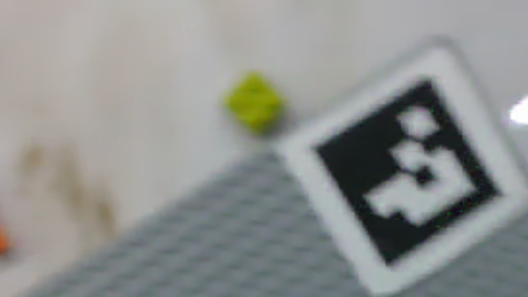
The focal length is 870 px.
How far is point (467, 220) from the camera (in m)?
0.31
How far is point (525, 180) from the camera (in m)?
0.31
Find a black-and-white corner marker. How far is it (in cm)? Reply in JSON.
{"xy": [401, 162], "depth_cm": 30.8}
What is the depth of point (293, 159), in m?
0.30
